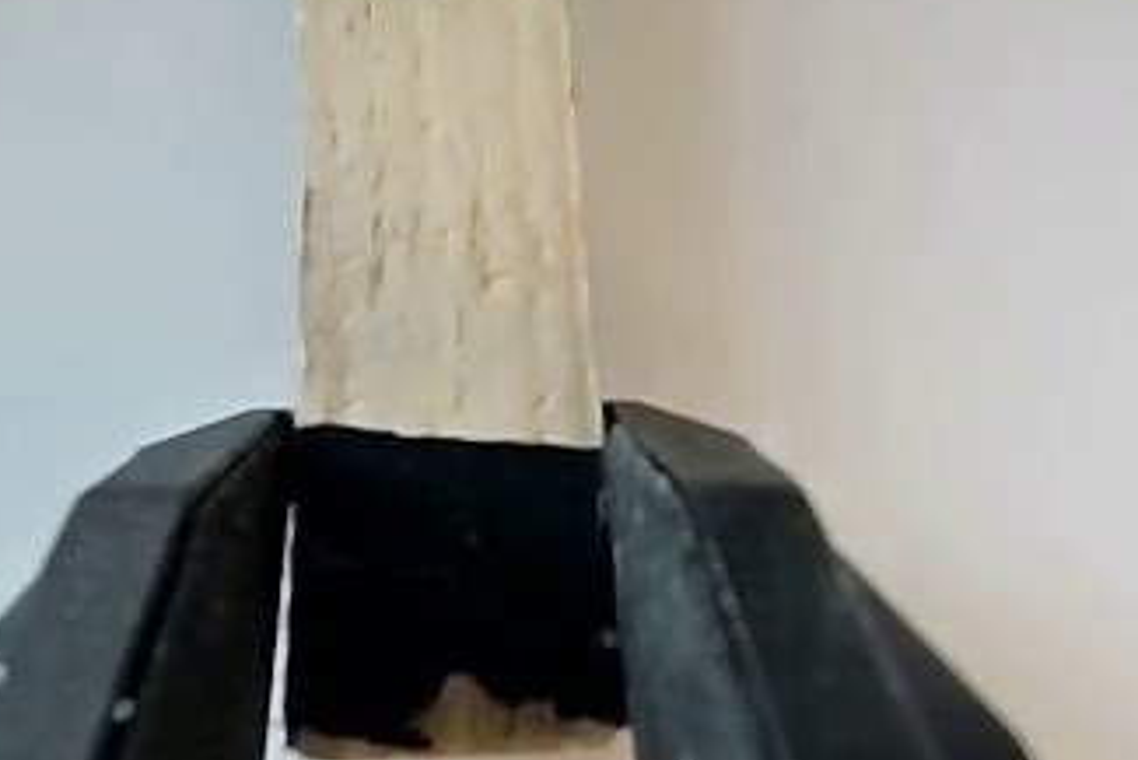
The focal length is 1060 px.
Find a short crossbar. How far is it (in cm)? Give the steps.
Location: (439, 68)
Edge pixels: (306, 113), (576, 113)
Span in pixels = 576 - 306 = 270 px
Actual span ≈ 2.7 cm
Distance = focal length * actual span / span in pixels = 1060 * 2.7 / 270 = 10.6 cm
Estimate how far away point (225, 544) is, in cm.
7.8
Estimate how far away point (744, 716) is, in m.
0.061
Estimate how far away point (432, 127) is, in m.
0.105
